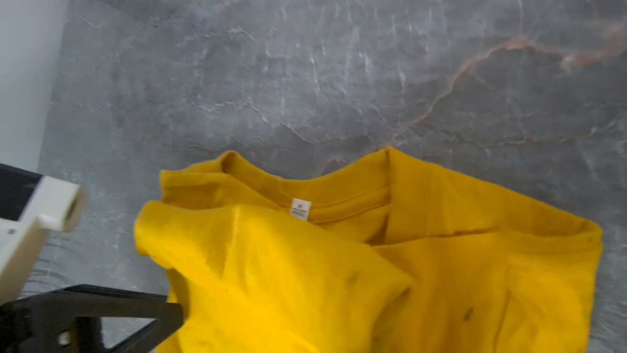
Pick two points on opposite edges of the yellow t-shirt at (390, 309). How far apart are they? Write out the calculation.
True size: about 23.1 cm
Edge pixels: (184, 309), (591, 309)
Apparent size = 591 - 184 = 407 px
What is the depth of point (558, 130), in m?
0.143
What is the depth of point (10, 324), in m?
0.169
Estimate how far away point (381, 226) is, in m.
0.171
